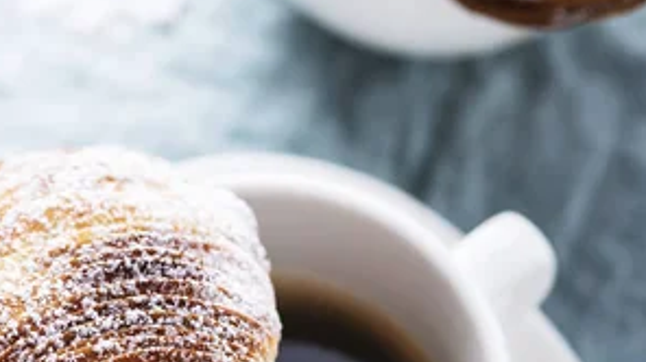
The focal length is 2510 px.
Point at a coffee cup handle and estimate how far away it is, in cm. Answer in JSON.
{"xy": [509, 262], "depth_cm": 48.4}
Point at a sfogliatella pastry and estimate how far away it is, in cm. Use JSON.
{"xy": [90, 350], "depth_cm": 42.6}
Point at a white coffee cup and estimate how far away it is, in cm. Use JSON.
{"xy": [448, 334], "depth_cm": 48.4}
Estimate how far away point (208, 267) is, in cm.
43.6
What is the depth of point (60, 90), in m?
0.577
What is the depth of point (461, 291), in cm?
47.4
